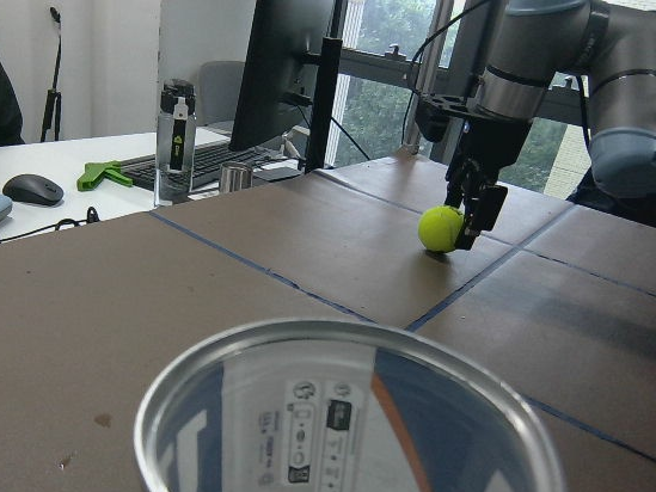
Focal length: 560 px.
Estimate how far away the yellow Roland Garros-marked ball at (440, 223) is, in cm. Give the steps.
Real span ≈ 6.3 cm
Edge pixels: (440, 205), (440, 252)
Span in pixels = 252 - 205 = 47 px
Depth = focal length · real span / span in pixels = 560 · 6.3 / 47 = 75.1 cm
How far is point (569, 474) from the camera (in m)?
0.414
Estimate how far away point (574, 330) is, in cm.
62.9
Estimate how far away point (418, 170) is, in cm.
120.8
